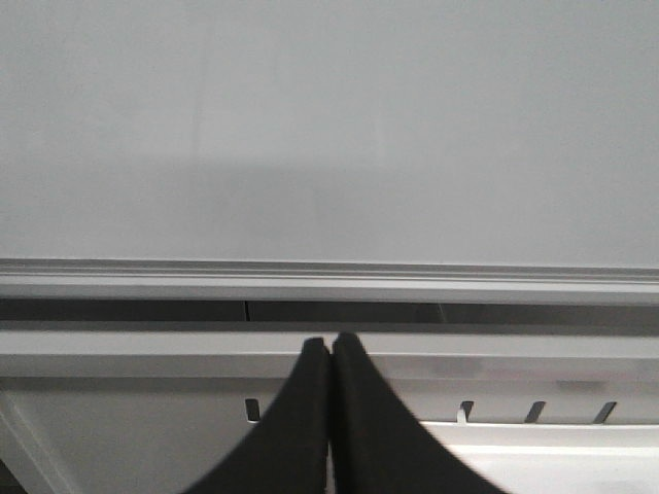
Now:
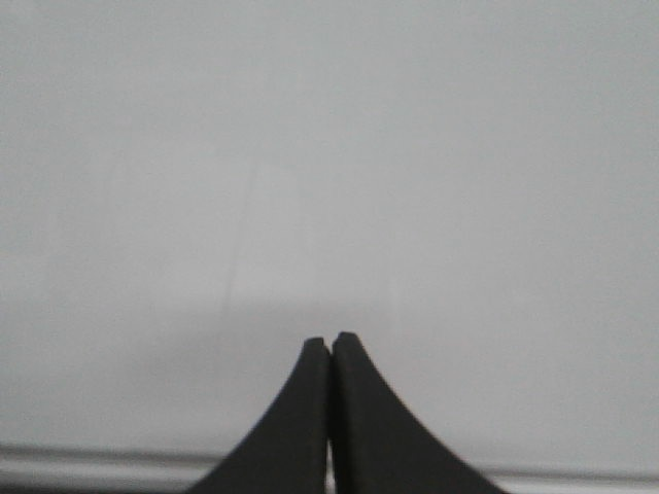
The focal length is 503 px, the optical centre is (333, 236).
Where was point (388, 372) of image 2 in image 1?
[369, 185]
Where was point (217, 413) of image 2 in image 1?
[184, 229]
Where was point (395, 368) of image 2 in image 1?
[377, 182]
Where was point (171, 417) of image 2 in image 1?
[133, 234]
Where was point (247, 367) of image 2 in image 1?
[213, 181]
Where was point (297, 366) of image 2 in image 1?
on the gripper
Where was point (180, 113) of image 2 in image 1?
out of view
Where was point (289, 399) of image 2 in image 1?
on the gripper
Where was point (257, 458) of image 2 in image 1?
on the gripper
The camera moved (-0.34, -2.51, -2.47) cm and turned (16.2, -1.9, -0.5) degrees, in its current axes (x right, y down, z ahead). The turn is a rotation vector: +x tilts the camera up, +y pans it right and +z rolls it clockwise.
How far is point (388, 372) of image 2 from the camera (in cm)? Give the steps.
Same point in image 1: (369, 185)
Lens distortion: small
Corrected for the turn = (369, 185) rotated by (-16.2, 1.9, 0.5) degrees = (386, 329)
Shift in y = 329 - 372 = -43 px
Pixels from centre = 329 - 236 = 93 px
Depth = (focal length * move down - pixels from centre * move ahead) / shift = (503 * (-2.51) - 93 * (-2.47)) / (-43) = (-1262.53 - (-229.71)) / (-43) = -1032.82 / (-43) = 24.0 cm
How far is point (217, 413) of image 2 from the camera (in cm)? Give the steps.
Same point in image 1: (184, 229)
Lens distortion: small
Corrected for the turn = (184, 229) rotated by (-16.2, 1.9, 0.5) degrees = (196, 373)
Shift in y = 373 - 413 = -40 px
Pixels from centre = 373 - 236 = 137 px
Depth = (focal length * move down - pixels from centre * move ahead) / shift = (503 * (-2.51) - 137 * (-2.47)) / (-40) = (-1262.53 - (-338.39)) / (-40) = -924.14 / (-40) = 23.1 cm
